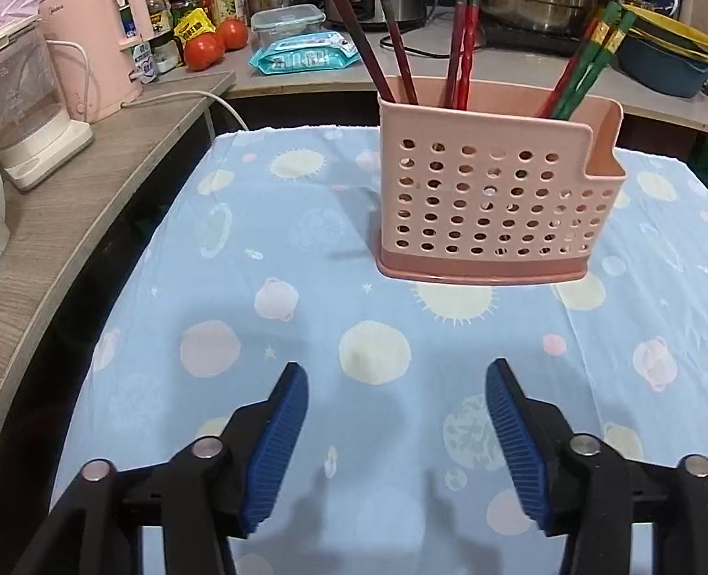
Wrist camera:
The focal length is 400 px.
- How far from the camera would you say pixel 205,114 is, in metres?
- 0.567 metres
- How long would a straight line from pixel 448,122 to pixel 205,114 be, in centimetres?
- 48.8 centimetres
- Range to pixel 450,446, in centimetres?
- 23.1 centimetres
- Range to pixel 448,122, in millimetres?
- 220 millimetres
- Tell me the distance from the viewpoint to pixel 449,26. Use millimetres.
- 788 millimetres
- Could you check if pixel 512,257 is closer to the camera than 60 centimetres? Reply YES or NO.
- YES
